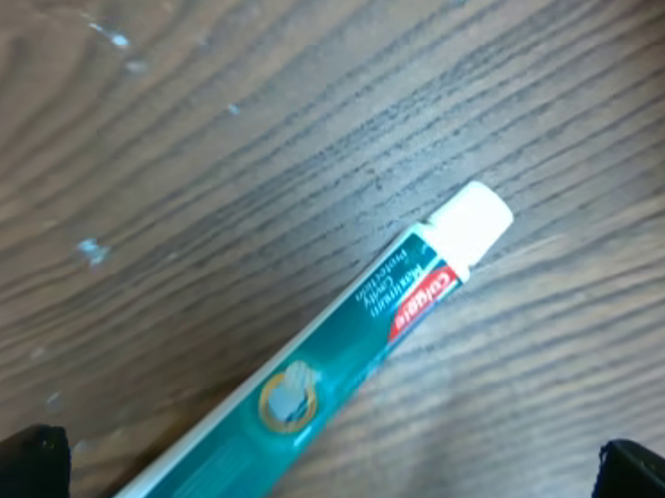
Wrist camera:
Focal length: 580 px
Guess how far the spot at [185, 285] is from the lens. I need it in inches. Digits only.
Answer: 6.7
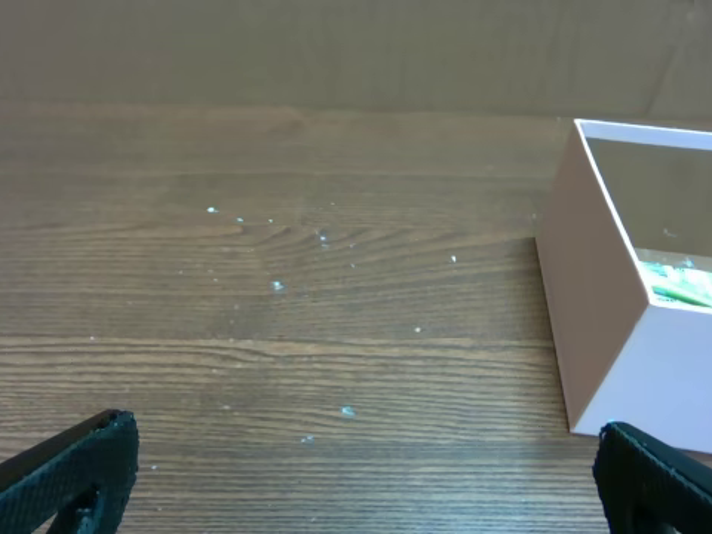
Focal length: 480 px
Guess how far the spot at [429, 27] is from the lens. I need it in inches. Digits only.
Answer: 21.1
